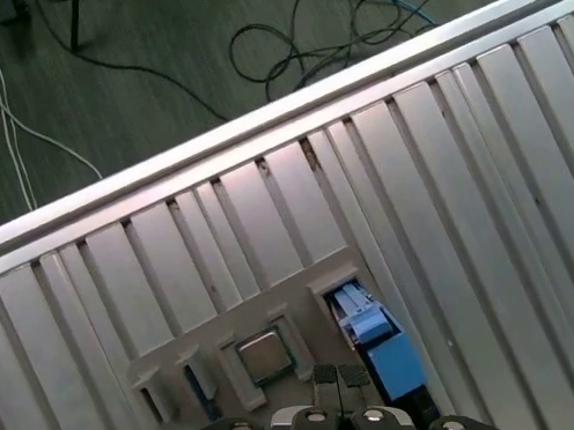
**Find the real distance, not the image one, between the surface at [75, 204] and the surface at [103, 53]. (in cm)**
I get 99.5 centimeters.

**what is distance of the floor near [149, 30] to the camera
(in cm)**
Roughly 122.5 centimeters from the viewpoint.

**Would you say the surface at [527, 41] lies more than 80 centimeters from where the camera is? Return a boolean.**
false

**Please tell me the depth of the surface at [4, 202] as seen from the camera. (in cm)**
It's 122.2 centimeters away.

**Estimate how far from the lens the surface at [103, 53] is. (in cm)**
About 122.4 centimeters.

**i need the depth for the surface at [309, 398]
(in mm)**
Estimated at 365 millimeters.

